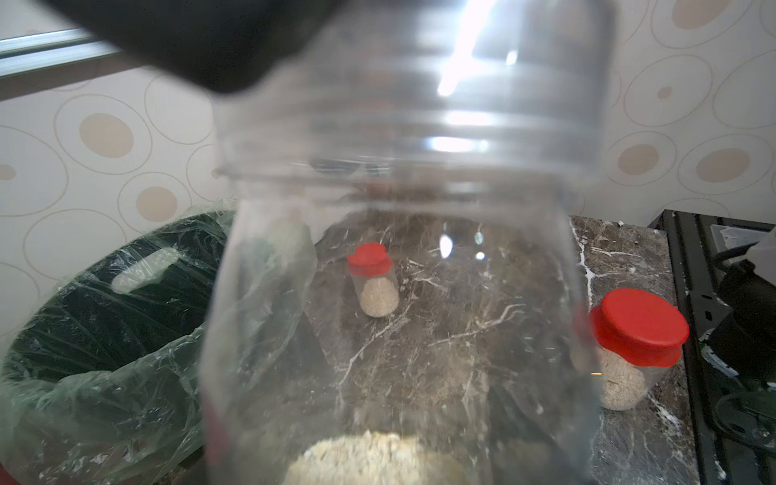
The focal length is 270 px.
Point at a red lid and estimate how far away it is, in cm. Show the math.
Position in the image: (639, 327)
Opposite edges: (622, 356), (657, 295)
Span in the image = sqrt((657 - 622)^2 + (356 - 295)^2) = 70 px
Real span ≈ 7.1 cm
Depth = focal length * real span / span in the image = 270 * 7.1 / 70 = 27.4 cm
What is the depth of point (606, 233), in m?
0.53
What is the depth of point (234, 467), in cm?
24.8
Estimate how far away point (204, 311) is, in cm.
36.0
